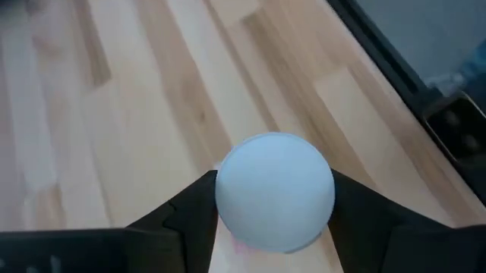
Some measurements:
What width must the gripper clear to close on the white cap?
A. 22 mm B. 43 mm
B
